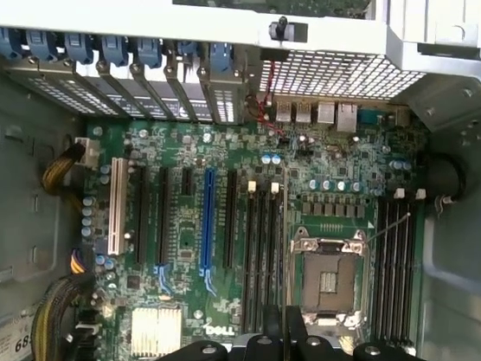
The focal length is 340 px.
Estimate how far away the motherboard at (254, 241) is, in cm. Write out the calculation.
True size ~ 26.2 cm
Edge pixels: (92, 251), (373, 235)
Size in pixels = sqrt((373 - 92)**2 + (251 - 235)**2) = 281 px
Depth = focal length * true size / size in pixels = 340 * 26.2 / 281 = 31.7 cm
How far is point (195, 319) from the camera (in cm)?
31.8
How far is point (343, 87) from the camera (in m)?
0.26
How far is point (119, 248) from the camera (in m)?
0.30
